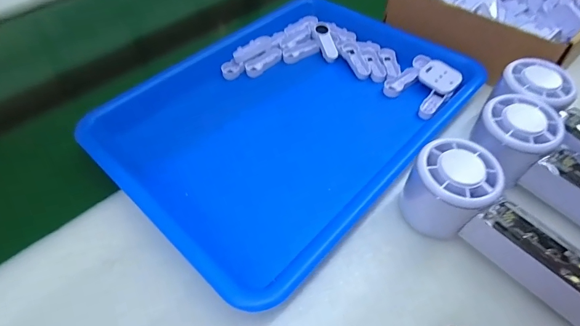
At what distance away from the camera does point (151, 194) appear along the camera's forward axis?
0.286 metres

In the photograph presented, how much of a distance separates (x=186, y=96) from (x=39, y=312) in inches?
9.00

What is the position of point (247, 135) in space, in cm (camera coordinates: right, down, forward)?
(-4.2, -2.7, 36.0)

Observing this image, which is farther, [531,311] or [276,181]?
[276,181]

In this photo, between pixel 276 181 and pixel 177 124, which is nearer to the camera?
pixel 276 181

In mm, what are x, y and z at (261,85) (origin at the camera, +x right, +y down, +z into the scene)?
(-32, -88, 408)

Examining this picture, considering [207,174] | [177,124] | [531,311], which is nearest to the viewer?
[531,311]

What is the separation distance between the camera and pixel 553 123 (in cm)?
27.9

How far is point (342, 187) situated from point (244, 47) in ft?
0.684

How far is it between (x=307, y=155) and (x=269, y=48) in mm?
159

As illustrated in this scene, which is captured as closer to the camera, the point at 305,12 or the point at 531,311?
the point at 531,311

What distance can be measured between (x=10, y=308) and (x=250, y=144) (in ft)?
0.735

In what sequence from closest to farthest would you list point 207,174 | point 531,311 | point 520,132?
1. point 531,311
2. point 520,132
3. point 207,174

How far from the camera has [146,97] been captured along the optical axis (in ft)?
1.200

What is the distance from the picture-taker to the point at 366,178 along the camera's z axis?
310 millimetres

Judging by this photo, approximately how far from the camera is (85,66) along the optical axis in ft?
2.359

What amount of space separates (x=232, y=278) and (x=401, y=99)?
0.248 meters

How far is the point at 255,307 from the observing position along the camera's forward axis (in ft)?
0.754

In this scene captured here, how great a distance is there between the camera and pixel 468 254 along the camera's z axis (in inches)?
10.53

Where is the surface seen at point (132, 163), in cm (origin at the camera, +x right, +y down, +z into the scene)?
(-13.3, 0.1, 30.4)

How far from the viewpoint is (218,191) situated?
306 millimetres

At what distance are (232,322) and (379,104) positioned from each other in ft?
0.810

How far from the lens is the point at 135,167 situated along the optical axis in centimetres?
30.2
